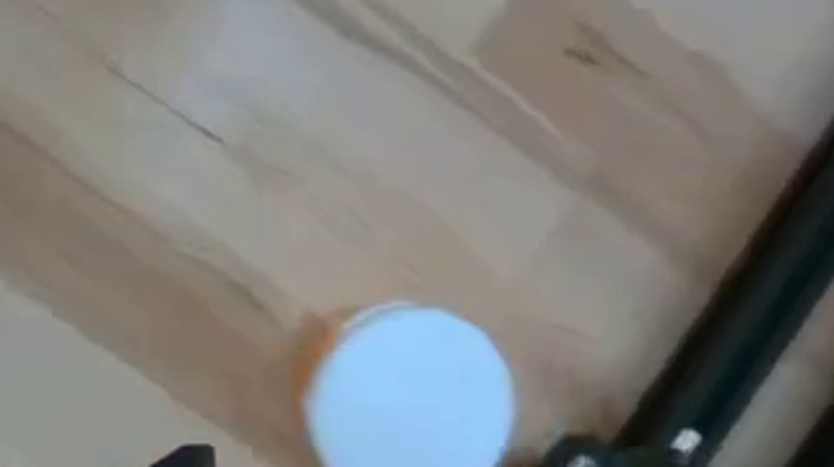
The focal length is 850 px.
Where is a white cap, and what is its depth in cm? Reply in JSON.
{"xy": [414, 382], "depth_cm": 18.6}
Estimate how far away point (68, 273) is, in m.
0.23
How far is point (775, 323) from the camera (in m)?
0.25
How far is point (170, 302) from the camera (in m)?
0.24
